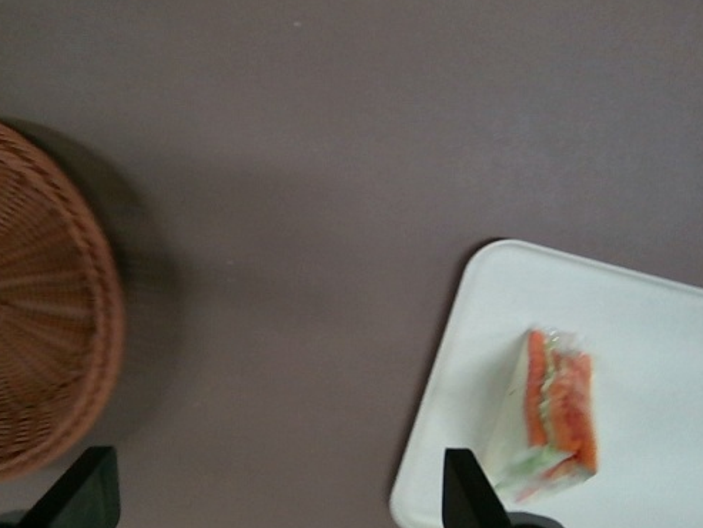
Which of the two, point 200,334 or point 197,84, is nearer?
point 197,84

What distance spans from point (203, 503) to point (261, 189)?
28.1cm

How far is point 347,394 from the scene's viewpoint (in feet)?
1.496

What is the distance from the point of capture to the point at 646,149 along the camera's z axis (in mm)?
415

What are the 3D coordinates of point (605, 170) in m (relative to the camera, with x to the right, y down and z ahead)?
(0.187, -0.069, 0.418)

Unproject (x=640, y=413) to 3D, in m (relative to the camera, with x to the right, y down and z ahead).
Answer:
(0.234, 0.121, 0.455)

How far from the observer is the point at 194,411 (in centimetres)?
45.9

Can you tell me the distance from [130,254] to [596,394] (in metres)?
0.390

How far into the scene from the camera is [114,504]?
0.142 meters

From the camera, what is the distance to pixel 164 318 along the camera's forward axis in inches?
17.37

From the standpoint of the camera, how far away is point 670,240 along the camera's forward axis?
42.9cm

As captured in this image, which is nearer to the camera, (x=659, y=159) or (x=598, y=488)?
(x=659, y=159)

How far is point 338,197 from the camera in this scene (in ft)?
1.386

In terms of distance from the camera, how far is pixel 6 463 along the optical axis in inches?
16.19

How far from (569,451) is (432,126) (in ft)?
0.813

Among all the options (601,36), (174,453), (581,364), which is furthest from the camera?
(174,453)

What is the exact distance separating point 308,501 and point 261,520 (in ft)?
0.152

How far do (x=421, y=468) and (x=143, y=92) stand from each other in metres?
0.373

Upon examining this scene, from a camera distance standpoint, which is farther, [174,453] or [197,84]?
[174,453]

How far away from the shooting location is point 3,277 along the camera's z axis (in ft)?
1.377

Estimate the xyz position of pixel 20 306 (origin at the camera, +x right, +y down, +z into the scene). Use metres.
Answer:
(-0.263, 0.033, 0.425)

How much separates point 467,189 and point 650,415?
241 millimetres

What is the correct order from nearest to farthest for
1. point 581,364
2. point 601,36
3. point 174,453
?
point 601,36
point 581,364
point 174,453
